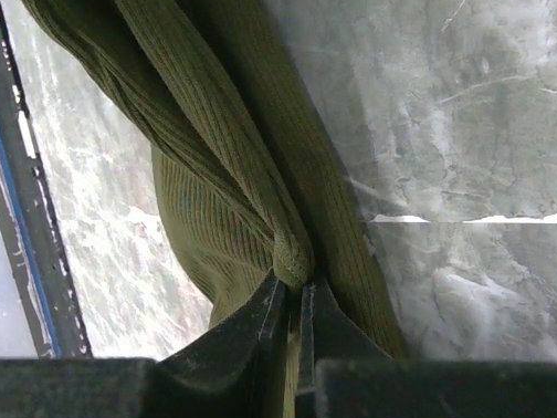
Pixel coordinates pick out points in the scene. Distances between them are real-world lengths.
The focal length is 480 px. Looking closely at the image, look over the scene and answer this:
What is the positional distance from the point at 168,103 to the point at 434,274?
0.09 meters

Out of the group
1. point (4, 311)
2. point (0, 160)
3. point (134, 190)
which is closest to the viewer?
point (134, 190)

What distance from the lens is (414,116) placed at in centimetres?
12.1

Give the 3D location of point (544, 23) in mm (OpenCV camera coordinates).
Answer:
(55, -38, 95)

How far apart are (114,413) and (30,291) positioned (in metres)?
0.41

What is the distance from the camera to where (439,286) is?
12.7 centimetres

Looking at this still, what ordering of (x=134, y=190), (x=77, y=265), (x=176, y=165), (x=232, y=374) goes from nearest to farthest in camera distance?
(x=232, y=374)
(x=176, y=165)
(x=134, y=190)
(x=77, y=265)

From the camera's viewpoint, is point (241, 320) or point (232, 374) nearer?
point (232, 374)

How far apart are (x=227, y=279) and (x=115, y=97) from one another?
0.07m

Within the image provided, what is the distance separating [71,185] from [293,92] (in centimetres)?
20.2

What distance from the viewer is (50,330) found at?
395 mm

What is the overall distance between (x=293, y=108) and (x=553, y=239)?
79 millimetres

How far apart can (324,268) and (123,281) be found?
0.558 ft

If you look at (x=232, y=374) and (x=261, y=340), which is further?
(x=261, y=340)

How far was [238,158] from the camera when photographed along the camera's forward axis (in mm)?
138

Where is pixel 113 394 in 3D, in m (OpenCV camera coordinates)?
(-0.011, 0.012, 0.033)

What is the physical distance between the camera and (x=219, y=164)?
15.3 centimetres

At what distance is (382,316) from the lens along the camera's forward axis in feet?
0.45

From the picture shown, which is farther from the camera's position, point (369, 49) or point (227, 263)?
point (227, 263)

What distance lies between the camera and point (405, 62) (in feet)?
0.39

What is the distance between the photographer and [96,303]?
0.32 m

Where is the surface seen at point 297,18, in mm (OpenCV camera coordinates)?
(6, -56, 142)

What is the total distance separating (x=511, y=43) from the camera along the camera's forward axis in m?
0.10
